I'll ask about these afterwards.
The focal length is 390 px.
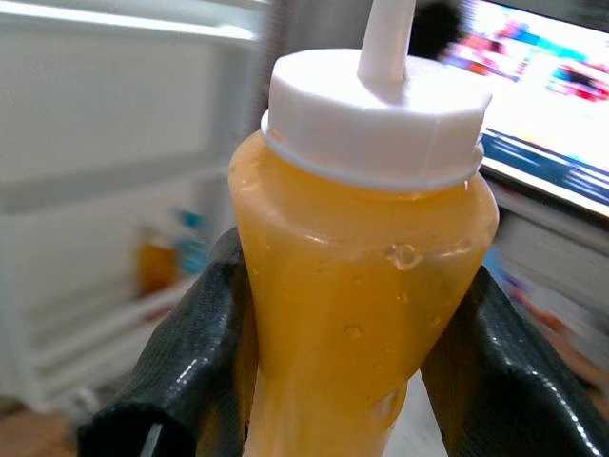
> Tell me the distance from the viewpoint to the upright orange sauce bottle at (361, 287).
5.7 cm
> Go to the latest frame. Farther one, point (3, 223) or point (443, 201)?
Point (3, 223)
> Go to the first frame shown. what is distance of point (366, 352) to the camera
6.5 cm
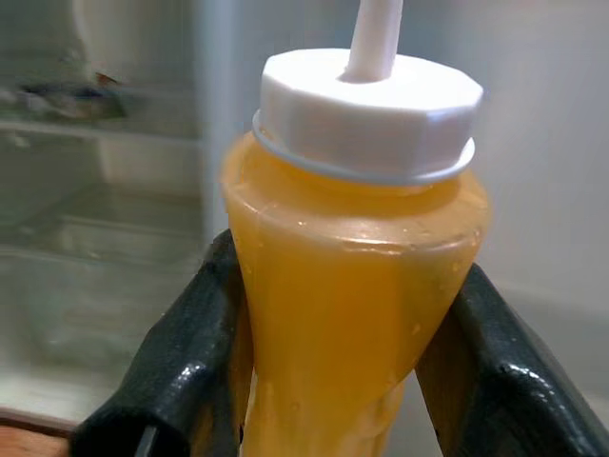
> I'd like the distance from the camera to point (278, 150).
6.1 cm
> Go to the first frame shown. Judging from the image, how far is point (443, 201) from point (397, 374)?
3.4 cm
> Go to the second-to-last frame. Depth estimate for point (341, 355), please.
6.5 cm
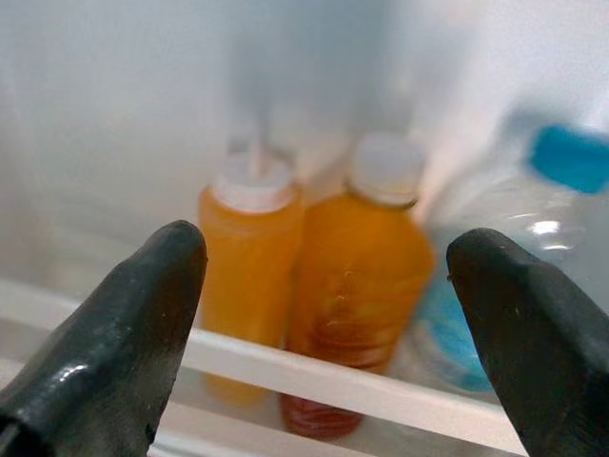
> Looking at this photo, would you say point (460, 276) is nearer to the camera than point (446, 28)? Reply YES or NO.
YES
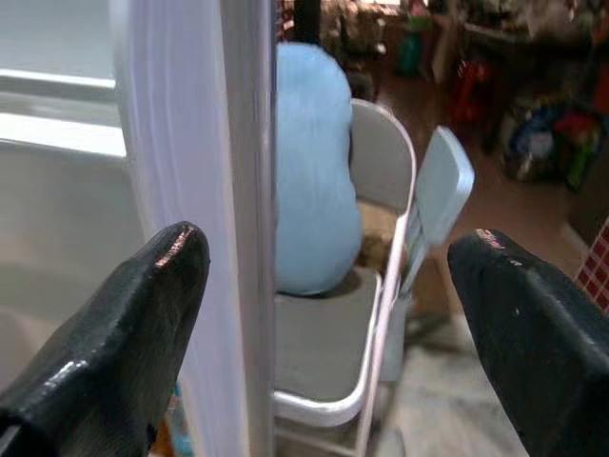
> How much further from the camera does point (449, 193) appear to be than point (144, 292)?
67.7 cm
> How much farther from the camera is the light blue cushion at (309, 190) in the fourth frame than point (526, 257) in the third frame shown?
58.2 cm
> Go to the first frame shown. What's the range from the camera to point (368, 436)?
8.6 cm
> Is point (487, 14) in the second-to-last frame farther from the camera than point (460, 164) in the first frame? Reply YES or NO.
YES
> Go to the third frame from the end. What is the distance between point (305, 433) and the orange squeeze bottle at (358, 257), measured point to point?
4.7 cm
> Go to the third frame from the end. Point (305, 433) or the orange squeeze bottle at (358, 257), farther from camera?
Point (305, 433)
